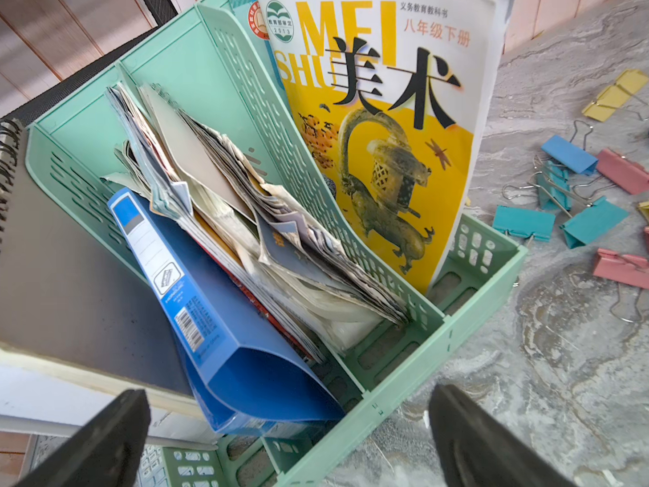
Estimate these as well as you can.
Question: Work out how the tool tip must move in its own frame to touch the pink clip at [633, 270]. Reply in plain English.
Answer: Go 0.297m right, 0.059m down and 0.152m forward.

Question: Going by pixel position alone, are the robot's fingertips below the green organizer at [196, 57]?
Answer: Yes.

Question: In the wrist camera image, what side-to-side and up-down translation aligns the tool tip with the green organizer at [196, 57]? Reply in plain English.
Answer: Shift 0.082m left and 0.094m up.

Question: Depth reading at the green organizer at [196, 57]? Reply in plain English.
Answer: I'd say 0.268m.

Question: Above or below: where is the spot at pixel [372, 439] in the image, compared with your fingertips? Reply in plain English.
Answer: The spot at pixel [372, 439] appears below the fingertips in the image.

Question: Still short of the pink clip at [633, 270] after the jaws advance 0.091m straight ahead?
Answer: yes

